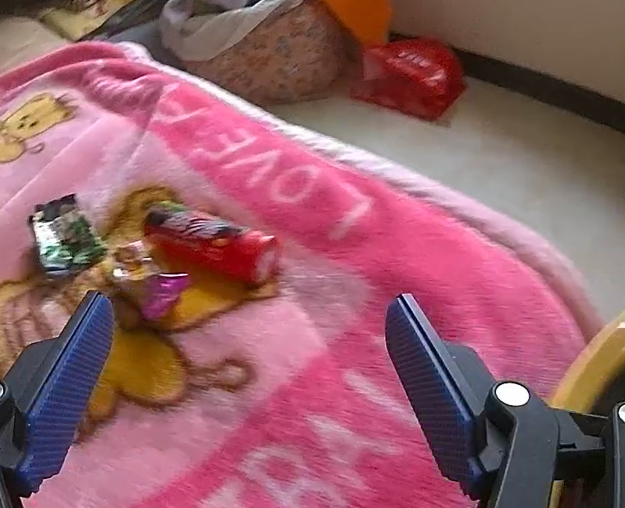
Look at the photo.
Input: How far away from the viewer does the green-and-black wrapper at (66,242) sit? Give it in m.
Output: ~0.308 m
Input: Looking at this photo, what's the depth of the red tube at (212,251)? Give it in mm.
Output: ~283 mm
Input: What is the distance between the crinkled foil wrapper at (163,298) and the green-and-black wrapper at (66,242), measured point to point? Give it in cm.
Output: ~12.6 cm
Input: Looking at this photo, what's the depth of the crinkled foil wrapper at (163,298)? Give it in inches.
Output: ~9.5 in
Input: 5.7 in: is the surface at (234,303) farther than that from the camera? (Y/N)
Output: Y
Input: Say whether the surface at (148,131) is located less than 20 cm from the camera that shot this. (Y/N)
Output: N
